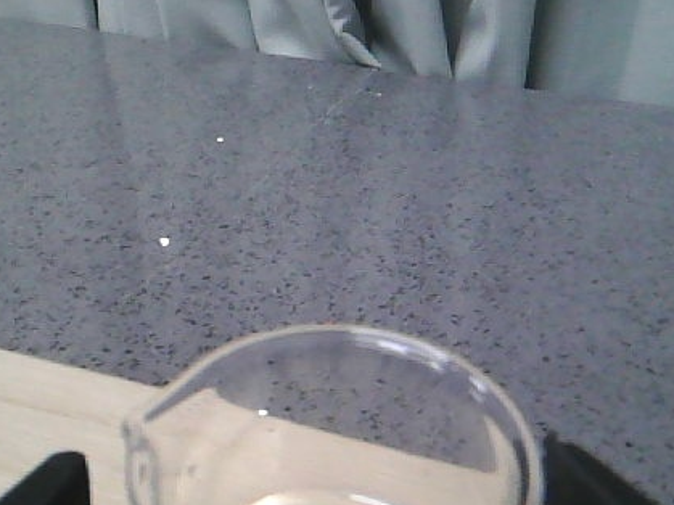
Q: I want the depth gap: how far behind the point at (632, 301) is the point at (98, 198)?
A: ~5.9 centimetres
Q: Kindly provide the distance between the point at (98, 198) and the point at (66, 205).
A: ~1.3 centimetres
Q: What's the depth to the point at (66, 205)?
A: ~31.9 centimetres
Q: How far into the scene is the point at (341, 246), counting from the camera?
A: ~29.3 centimetres
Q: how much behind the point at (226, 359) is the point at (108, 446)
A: ~6.7 centimetres
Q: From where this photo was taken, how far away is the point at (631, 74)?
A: ~45.7 centimetres
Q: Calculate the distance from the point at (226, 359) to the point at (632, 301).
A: ~19.4 centimetres
